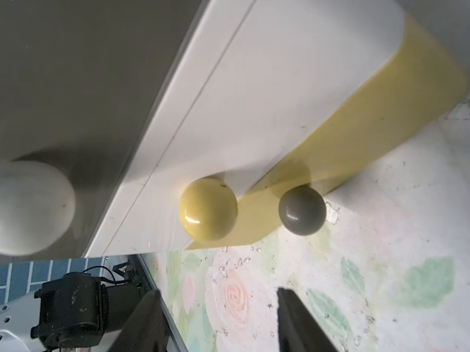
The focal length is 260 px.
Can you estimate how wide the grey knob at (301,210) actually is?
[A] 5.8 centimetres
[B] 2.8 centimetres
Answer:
B
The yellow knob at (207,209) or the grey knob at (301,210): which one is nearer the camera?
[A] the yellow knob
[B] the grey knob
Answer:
A
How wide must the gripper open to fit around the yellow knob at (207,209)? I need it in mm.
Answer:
28 millimetres
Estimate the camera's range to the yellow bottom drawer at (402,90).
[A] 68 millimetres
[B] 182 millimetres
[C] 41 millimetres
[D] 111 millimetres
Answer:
D
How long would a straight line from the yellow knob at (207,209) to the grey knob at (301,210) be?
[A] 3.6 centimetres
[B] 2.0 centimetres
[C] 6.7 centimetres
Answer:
C
